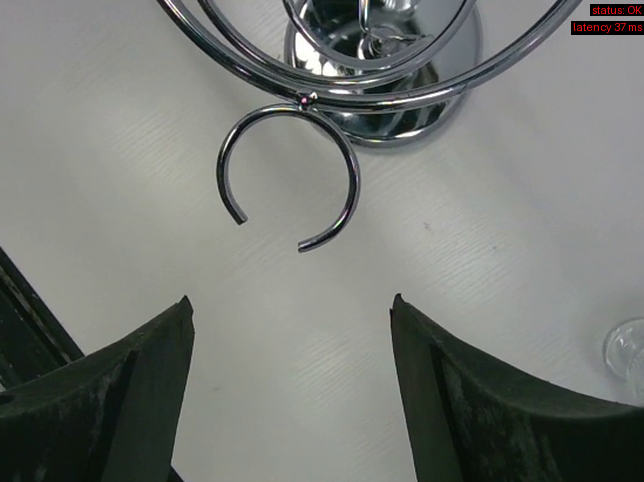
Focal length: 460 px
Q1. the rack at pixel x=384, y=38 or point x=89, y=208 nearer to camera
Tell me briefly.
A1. Should be the rack at pixel x=384, y=38.

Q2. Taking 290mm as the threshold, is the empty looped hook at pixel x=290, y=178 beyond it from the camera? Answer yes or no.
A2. yes

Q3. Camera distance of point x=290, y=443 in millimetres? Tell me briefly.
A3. Looks like 413mm.

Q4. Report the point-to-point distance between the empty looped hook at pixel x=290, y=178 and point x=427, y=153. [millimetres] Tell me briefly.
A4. Close to 111mm.

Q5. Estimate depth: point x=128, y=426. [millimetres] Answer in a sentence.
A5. The camera is 93mm from point x=128, y=426.

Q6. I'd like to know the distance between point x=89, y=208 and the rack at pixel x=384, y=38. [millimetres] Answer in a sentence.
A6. They're about 281mm apart.

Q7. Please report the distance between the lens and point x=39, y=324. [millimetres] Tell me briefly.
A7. Approximately 416mm.

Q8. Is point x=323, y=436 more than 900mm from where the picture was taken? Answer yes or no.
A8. no

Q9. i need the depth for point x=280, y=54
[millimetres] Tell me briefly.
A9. 363mm.

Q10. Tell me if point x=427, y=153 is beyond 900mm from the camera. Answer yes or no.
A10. no

